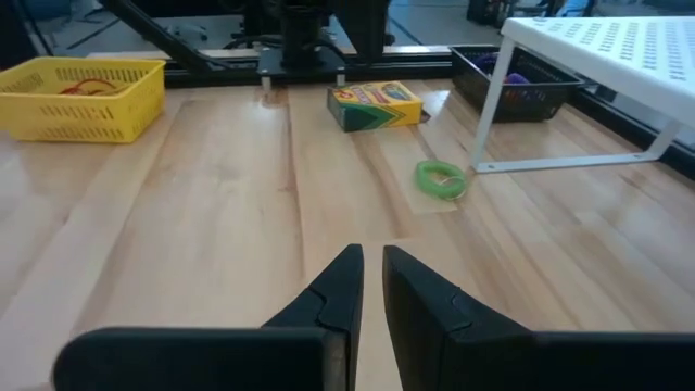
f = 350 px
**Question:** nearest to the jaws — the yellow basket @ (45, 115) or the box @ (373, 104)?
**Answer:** The box.

